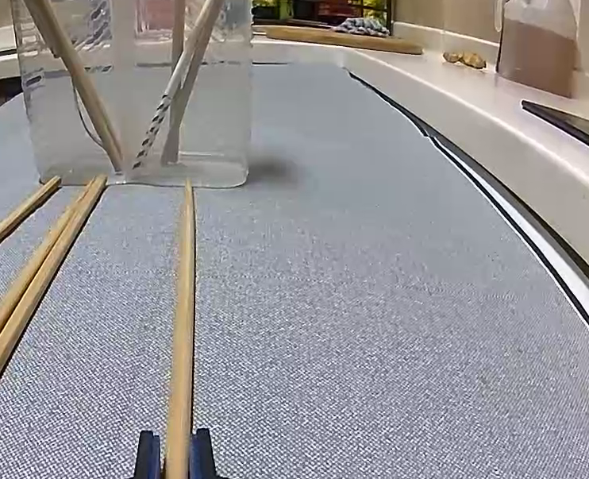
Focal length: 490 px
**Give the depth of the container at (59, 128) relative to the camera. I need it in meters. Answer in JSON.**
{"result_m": 0.280}

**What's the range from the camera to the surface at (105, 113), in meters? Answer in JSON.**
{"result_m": 0.279}

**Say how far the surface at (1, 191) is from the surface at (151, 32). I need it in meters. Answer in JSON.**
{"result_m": 0.142}

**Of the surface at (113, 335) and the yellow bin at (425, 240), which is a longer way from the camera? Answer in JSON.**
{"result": null}

